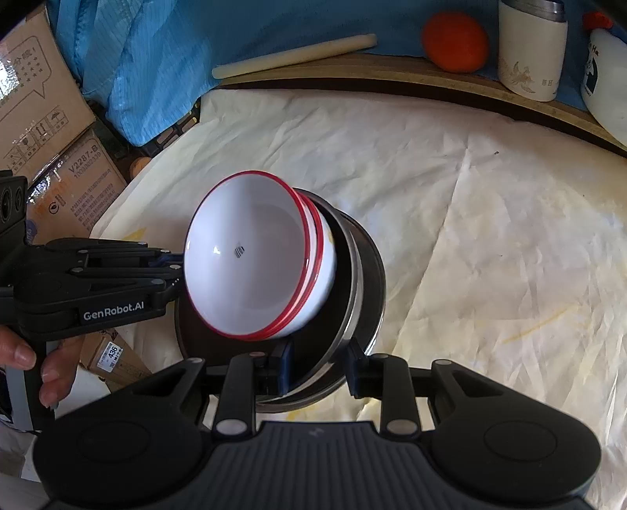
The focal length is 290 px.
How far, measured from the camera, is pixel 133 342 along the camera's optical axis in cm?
25.9

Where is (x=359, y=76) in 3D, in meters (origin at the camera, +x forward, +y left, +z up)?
(0.274, -0.048, 0.221)

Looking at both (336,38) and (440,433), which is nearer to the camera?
(440,433)

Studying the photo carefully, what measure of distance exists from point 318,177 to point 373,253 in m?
0.164

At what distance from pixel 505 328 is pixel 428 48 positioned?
271mm

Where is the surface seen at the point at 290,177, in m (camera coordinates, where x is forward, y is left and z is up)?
(0.302, 0.028, 0.102)

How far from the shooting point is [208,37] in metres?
0.299

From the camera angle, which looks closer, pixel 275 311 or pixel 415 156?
pixel 275 311

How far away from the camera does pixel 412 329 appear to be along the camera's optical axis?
19.8cm

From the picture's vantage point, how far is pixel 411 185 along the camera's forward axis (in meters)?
0.252

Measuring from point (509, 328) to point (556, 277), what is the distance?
2.55 inches

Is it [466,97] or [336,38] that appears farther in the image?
[336,38]

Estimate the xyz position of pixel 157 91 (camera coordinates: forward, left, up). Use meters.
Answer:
(0.317, 0.233, 0.262)

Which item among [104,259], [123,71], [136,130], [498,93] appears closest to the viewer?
[104,259]

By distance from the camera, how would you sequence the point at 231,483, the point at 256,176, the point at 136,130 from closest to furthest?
the point at 231,483
the point at 256,176
the point at 136,130

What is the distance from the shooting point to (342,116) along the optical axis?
0.325 m

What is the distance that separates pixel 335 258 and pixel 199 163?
32.5 centimetres

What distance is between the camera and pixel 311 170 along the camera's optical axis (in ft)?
0.978

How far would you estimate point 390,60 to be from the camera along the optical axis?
26.1 centimetres

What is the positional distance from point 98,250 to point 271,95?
1.096ft

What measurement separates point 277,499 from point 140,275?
14.5 centimetres

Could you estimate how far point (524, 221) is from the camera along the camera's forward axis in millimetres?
205

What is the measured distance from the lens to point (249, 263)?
155 millimetres
